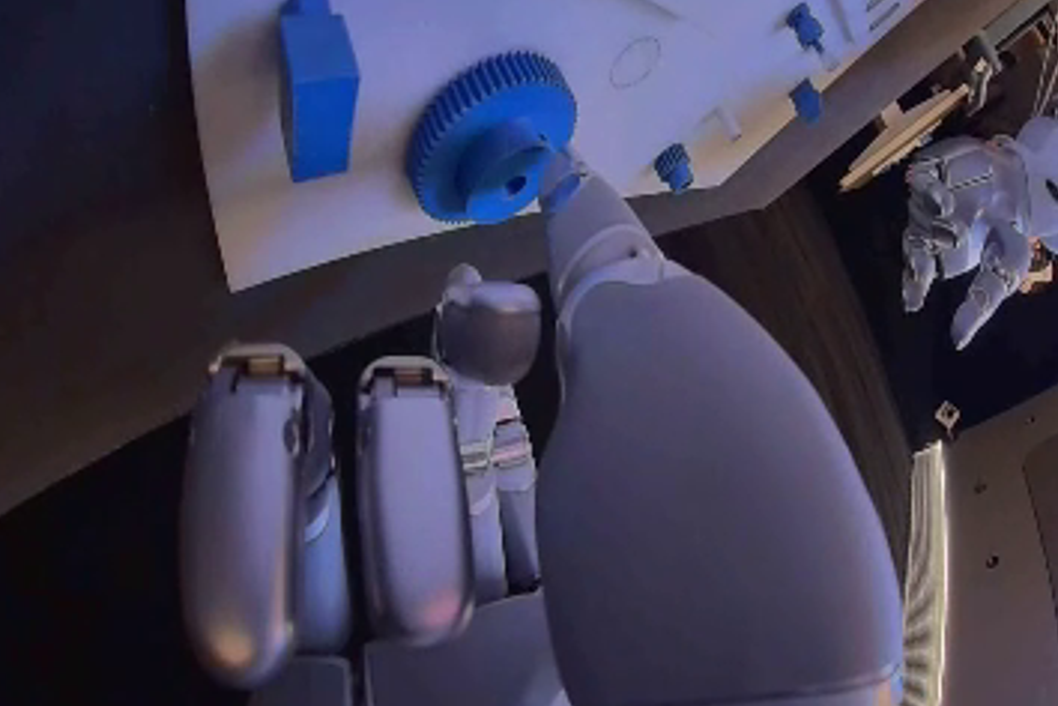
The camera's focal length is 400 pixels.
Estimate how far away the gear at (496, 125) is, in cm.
11.2
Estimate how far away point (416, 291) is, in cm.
21.9
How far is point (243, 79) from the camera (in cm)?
6.4
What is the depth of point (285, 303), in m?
0.150
